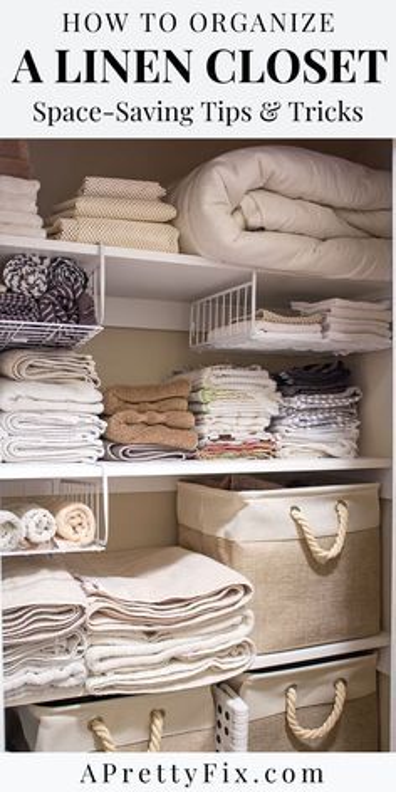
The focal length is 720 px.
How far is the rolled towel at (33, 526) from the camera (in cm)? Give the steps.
Edges: (36, 503), (36, 545)
Actual span ≈ 7.1 cm
Apparent span = 545 − 503 = 42 px
Distance from the camera = focal length × actual span ÷ apparent span = 720 × 7.1 ÷ 42 = 121.7 cm
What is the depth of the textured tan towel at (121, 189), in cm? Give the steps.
Edges: (80, 185), (166, 191)
Actual span ≈ 16.5 cm
Apparent span = √((166 − 80)² + (191 − 185)²) = 86 px
Distance from the camera = focal length × actual span ÷ apparent span = 720 × 16.5 ÷ 86 = 138.1 cm
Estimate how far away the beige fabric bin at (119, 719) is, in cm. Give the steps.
Edges: (19, 720), (214, 717)
Actual span ≈ 35.9 cm
Apparent span = √((214 − 19)² + (720 − 717)²) = 195 px
Distance from the camera = focal length × actual span ÷ apparent span = 720 × 35.9 ÷ 195 = 132.6 cm
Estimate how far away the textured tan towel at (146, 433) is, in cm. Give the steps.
Edges: (106, 431), (197, 442)
Actual span ≈ 18.1 cm
Apparent span = √((197 − 106)² + (442 − 431)²) = 92 px
Distance from the camera = focal length × actual span ÷ apparent span = 720 × 18.1 ÷ 92 = 141.7 cm
